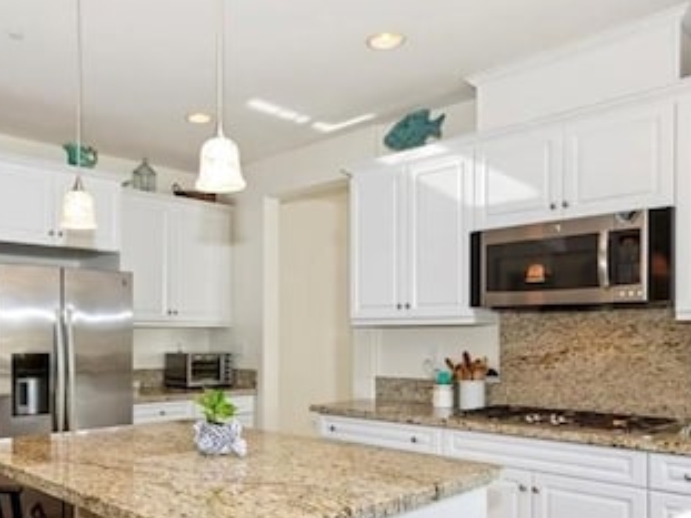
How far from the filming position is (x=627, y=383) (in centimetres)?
341

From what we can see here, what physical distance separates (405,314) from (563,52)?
146 cm

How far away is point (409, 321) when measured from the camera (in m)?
3.80

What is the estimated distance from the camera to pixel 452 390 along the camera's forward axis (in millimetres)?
3805

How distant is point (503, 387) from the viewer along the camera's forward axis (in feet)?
12.4

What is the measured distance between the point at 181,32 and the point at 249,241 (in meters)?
2.36

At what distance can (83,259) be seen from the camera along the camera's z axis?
14.4 ft

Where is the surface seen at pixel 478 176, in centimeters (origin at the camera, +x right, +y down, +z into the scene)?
(64, -40, 362)

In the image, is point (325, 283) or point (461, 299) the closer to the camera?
point (461, 299)

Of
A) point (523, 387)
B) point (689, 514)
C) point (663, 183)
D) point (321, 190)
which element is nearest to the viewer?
point (689, 514)

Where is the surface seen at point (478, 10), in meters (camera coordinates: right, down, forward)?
(0.52, -1.01, 3.02)

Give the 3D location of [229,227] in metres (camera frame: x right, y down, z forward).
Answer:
(-0.95, -0.24, 5.31)

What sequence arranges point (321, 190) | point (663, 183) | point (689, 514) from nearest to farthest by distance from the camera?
point (689, 514) → point (663, 183) → point (321, 190)

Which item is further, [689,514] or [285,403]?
[285,403]

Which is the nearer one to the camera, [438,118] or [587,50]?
[587,50]

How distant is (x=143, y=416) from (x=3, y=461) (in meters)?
2.31

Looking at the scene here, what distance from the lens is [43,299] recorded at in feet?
11.8

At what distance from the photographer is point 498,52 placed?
3456 millimetres

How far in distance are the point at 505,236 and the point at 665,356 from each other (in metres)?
0.89

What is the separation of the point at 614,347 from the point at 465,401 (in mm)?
764

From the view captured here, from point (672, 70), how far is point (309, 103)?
1.75 m

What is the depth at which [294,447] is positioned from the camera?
88.8 inches

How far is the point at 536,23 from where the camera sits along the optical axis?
10.4 ft
